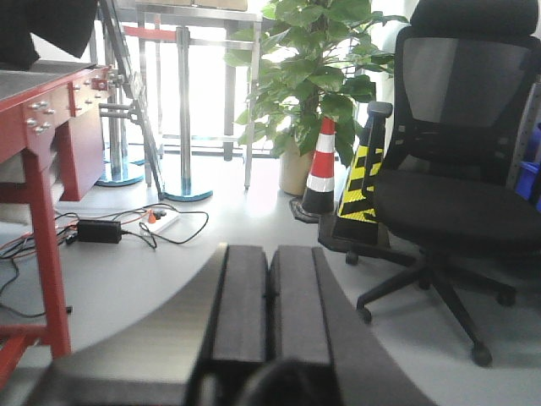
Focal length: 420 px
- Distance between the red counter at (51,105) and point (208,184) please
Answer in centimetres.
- approx. 147cm
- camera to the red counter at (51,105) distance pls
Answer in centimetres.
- approx. 90cm
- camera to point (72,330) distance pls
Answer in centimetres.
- approx. 128cm
